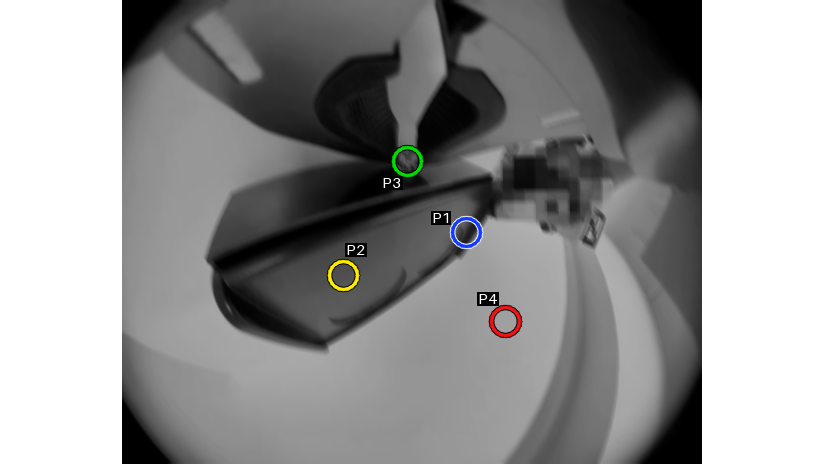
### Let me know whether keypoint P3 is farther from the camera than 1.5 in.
Yes.

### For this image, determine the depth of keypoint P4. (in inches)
13.8 in.

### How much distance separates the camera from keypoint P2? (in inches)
2.7 in.

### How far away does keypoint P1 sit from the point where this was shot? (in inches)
7.3 in.

